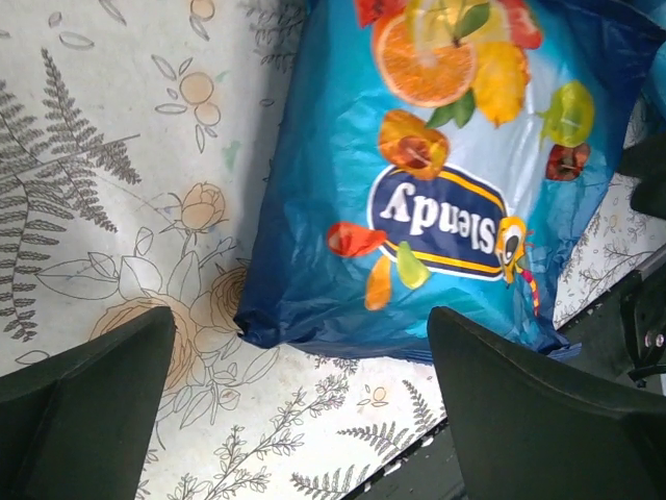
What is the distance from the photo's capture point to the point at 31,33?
0.14m

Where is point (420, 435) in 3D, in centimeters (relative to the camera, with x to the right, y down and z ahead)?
(4.7, 10.0, 24.0)

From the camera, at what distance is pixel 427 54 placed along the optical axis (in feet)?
0.56

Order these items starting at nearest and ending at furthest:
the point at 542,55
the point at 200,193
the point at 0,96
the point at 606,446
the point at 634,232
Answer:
1. the point at 606,446
2. the point at 0,96
3. the point at 200,193
4. the point at 542,55
5. the point at 634,232

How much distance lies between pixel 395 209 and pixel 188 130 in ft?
0.27

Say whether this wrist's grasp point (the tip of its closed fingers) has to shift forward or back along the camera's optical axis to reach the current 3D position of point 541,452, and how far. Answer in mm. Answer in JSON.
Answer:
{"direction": "back", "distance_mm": 68}

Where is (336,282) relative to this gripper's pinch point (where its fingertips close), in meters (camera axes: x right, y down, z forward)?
(0.011, -0.009, 0.009)

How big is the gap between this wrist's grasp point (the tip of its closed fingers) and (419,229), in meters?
0.05

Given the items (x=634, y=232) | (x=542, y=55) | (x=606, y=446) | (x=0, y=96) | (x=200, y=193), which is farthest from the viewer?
(x=634, y=232)

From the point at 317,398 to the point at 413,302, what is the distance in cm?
6.9

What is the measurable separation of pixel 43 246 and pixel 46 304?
20mm

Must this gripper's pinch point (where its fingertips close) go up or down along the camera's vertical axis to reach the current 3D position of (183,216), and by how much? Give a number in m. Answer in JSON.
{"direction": "up", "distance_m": 0.033}

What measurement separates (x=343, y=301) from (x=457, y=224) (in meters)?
0.06

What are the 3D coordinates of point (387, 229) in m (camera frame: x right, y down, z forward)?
(0.019, -0.007, 0.161)

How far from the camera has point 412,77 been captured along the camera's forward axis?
6.51 inches

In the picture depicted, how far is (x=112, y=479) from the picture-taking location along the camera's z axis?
0.10 meters

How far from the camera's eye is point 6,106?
134 mm

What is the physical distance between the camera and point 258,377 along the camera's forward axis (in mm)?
187

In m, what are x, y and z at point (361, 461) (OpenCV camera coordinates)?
(0.014, 0.104, 0.220)

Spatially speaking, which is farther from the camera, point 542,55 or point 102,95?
point 542,55

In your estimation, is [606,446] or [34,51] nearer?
[606,446]

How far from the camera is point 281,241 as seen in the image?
0.513 ft

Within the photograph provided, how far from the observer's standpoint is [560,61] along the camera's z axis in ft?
0.67

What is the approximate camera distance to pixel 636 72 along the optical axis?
24.2 centimetres

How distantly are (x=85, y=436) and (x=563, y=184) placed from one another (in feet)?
0.76

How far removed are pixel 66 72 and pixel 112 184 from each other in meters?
0.04

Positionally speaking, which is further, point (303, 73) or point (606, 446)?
point (303, 73)
